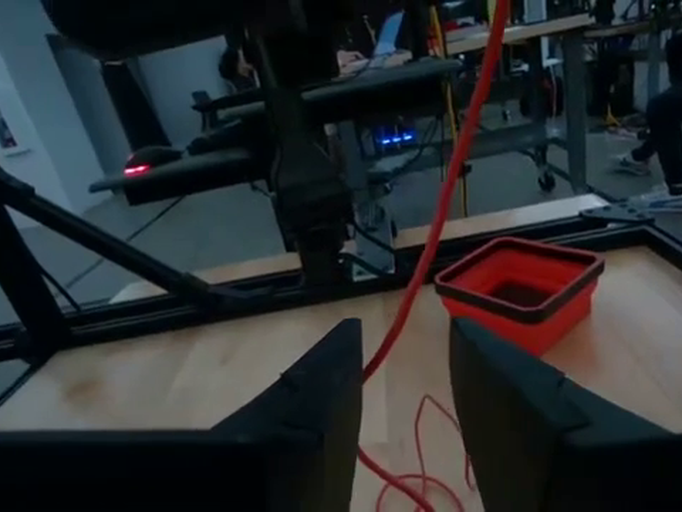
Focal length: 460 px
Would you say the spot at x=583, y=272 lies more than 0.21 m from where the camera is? yes
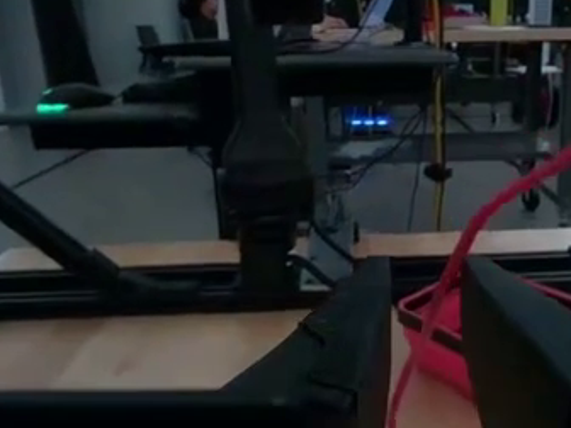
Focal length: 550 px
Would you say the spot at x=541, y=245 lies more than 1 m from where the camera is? no
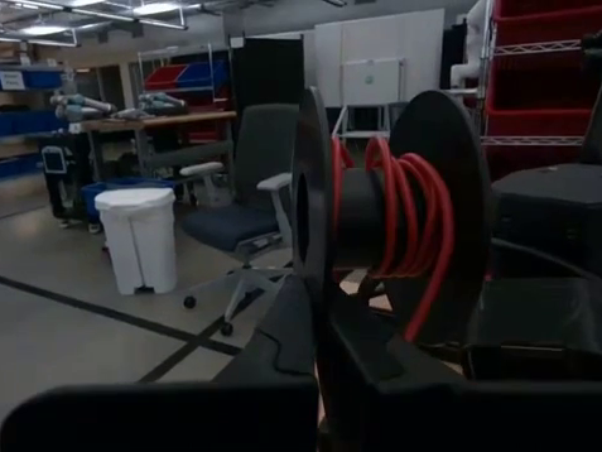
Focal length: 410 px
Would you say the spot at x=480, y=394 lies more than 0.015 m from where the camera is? yes
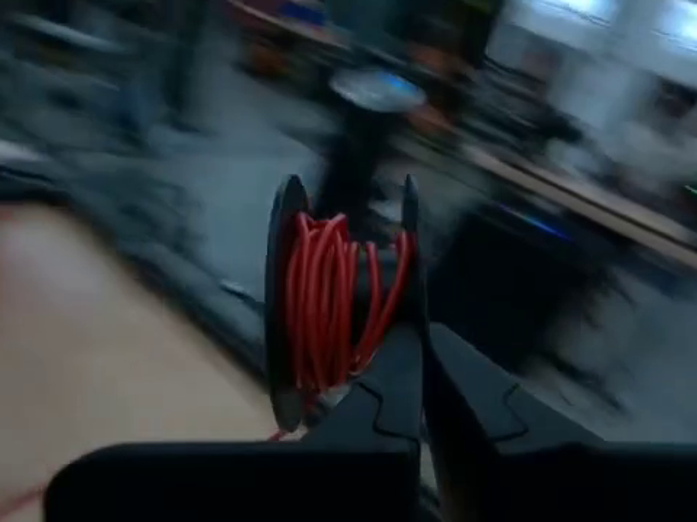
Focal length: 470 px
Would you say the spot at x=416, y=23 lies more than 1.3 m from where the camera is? yes
